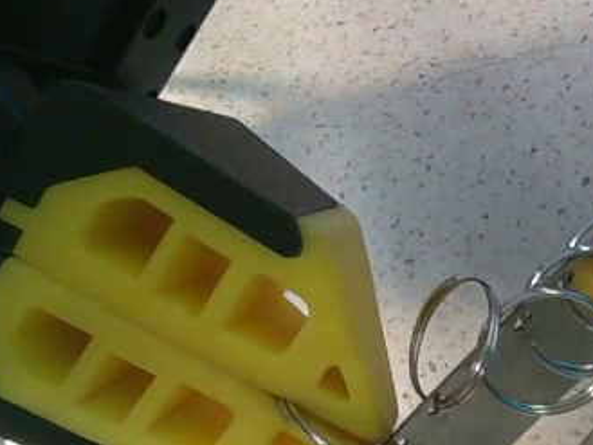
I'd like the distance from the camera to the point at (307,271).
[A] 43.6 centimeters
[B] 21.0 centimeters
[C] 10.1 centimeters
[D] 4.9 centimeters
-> [C]
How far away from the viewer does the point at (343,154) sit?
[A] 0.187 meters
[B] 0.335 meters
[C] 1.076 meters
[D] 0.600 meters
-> [B]
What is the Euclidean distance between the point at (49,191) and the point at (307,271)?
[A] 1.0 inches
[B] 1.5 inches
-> [B]
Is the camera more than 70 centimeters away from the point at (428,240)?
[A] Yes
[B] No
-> [B]
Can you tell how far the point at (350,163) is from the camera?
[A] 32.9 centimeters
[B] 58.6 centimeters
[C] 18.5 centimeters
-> [A]
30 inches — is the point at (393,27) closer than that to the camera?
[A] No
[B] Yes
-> [B]
